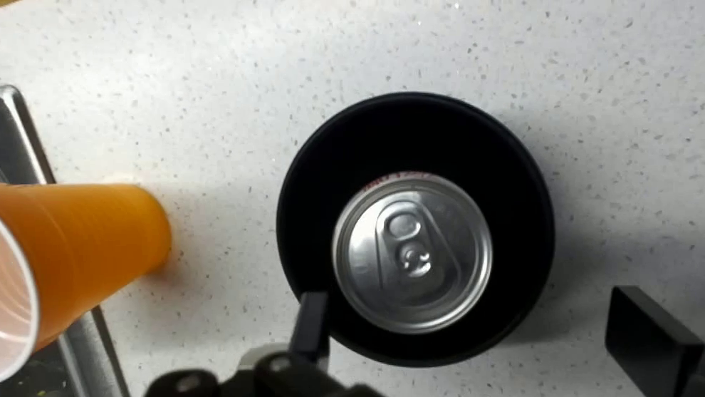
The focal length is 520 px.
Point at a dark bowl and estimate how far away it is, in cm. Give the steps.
Pixel: (520, 235)
Endpoints: (319, 127), (514, 329)
Size in the image = √((514 − 319)² + (329 − 127)²) = 281 px
True size ≈ 12.0 cm
Distance = focal length × true size ÷ size in the image = 520 × 12.0 ÷ 281 = 22.2 cm
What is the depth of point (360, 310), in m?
0.232
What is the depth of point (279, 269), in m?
0.310
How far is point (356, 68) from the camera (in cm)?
27.2
